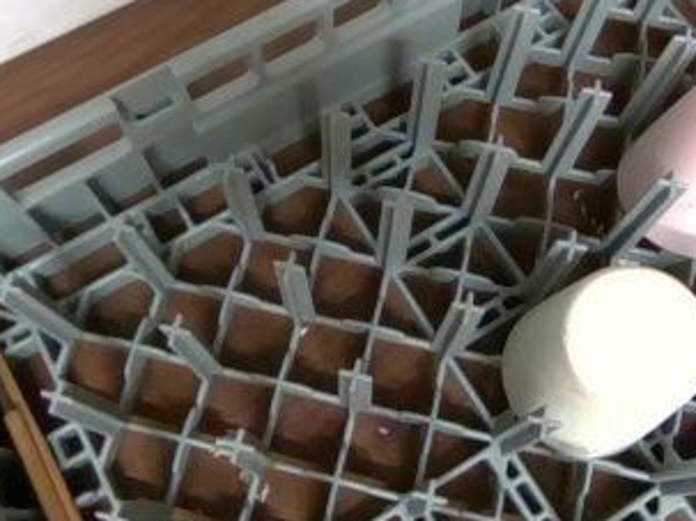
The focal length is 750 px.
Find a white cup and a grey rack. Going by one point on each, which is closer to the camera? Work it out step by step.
White cup: at (607, 352), depth ≈ 27.9 cm
Grey rack: at (244, 255), depth ≈ 39.6 cm
Comparison: 27.9 < 39.6
Closer: white cup
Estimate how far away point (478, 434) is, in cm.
35.9
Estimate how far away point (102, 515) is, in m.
0.35
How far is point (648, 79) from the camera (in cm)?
37.9
